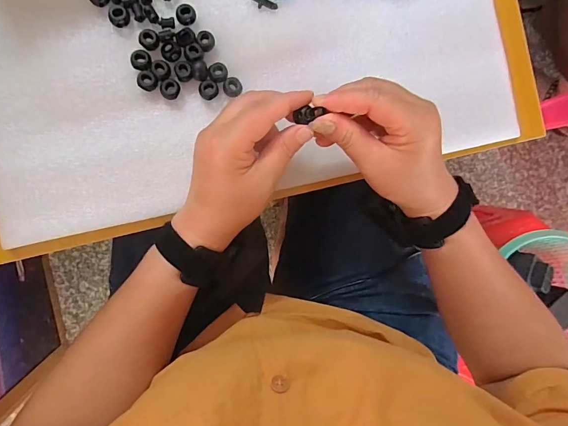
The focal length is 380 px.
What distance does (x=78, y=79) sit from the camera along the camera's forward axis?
326 mm

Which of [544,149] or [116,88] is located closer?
[116,88]

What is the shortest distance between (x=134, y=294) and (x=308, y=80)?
9.90 inches

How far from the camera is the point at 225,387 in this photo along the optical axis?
246 millimetres

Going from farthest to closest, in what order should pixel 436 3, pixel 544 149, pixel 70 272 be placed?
1. pixel 544 149
2. pixel 70 272
3. pixel 436 3

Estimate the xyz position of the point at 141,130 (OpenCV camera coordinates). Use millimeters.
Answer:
(-131, -75, 340)

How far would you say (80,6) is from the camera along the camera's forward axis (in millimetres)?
324

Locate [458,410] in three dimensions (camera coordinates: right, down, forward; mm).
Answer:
(111, 127, 250)

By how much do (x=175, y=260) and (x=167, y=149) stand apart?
0.349 ft

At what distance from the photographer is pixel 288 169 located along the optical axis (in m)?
0.379

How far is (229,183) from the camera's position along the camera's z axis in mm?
287

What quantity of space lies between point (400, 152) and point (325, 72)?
128mm

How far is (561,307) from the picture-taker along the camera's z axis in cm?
60.2

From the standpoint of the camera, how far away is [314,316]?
39.2cm

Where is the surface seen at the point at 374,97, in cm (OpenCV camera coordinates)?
(6.4, -8.3, 27.5)

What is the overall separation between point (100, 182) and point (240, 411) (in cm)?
22.5

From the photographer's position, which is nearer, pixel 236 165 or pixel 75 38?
pixel 236 165

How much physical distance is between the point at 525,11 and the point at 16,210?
1.136 m

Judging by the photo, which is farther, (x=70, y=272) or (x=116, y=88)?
(x=70, y=272)

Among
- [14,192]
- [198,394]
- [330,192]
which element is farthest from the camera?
[330,192]

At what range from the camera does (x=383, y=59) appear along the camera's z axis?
0.389 metres

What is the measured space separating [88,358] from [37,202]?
0.139 meters

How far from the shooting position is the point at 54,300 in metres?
0.751
